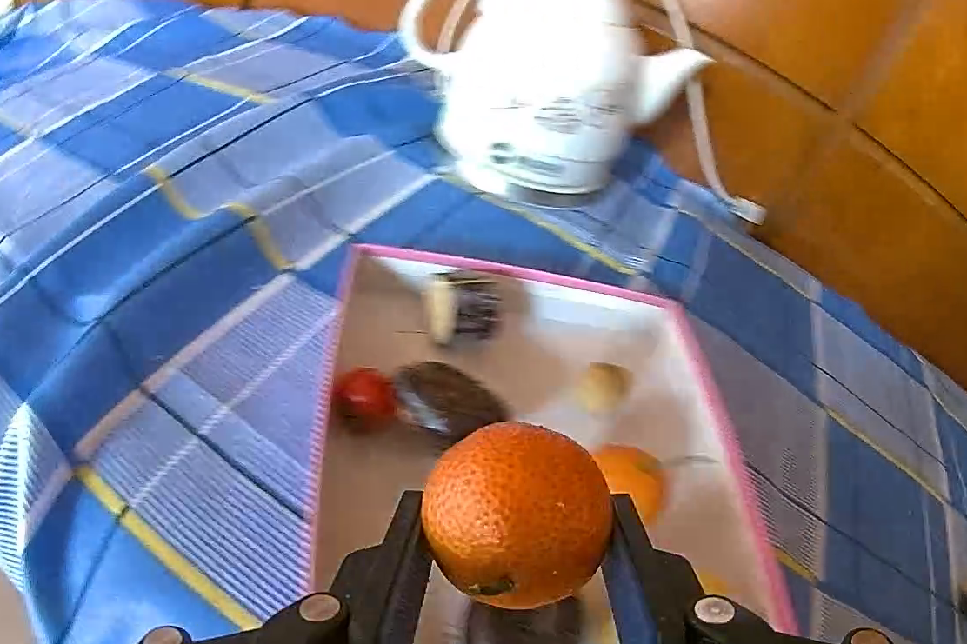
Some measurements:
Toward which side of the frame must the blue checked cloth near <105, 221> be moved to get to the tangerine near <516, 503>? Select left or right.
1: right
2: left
1

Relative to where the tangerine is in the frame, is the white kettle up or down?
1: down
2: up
2

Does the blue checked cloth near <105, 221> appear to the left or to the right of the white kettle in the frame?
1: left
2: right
1

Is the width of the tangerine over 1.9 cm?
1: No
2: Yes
2

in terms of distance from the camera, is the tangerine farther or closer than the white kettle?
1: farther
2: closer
2

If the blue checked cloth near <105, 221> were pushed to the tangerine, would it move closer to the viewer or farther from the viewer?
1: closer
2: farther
1

